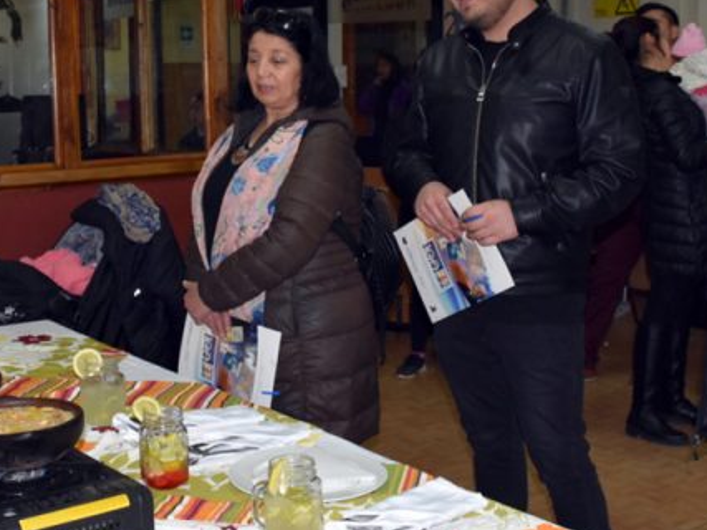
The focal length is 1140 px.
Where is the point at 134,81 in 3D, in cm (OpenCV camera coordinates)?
(-84, -70, 431)

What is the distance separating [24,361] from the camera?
2.49m

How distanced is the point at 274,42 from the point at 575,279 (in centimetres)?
87

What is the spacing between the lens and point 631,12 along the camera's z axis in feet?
23.4

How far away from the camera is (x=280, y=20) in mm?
2601

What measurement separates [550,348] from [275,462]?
3.13 ft

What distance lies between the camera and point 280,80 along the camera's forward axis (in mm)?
2606

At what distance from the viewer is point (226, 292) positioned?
256cm

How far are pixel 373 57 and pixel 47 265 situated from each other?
135 inches

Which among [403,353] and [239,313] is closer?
[239,313]

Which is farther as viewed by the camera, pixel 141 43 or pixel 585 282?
pixel 141 43

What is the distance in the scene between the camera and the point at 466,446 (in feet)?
13.6

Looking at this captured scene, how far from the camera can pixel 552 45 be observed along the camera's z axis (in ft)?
7.46

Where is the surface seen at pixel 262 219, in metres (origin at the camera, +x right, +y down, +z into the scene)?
(-0.21, -0.10, 2.55)

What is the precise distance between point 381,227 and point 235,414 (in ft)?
4.54

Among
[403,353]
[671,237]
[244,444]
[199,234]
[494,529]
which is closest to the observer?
[494,529]

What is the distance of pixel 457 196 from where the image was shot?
229 cm

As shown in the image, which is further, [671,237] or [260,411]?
[671,237]

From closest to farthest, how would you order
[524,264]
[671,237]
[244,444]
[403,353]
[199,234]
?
[244,444] → [524,264] → [199,234] → [671,237] → [403,353]

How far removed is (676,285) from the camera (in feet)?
13.7

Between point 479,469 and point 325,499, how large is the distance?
3.08ft

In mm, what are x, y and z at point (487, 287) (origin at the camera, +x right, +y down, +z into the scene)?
(263, 44, 2262)

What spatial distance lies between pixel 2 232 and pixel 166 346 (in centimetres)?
77
